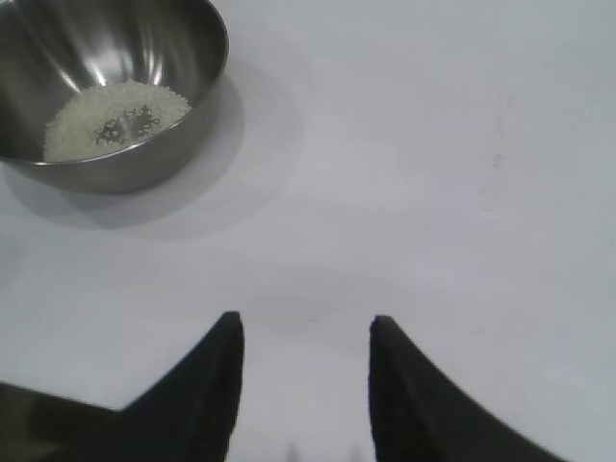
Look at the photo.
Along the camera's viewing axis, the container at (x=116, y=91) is 44 cm out.
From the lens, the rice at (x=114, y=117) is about 43 cm away.
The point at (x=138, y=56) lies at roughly 45 cm from the camera.
